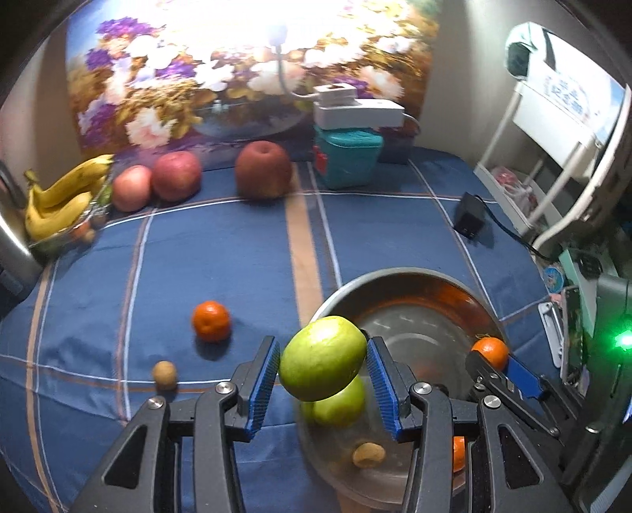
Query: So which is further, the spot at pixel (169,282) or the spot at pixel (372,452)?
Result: The spot at pixel (169,282) is the farther one.
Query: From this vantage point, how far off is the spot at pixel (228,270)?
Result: Around 24.8cm.
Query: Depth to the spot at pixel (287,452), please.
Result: About 16.7cm from the camera.
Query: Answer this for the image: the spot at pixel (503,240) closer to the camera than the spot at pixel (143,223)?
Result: No
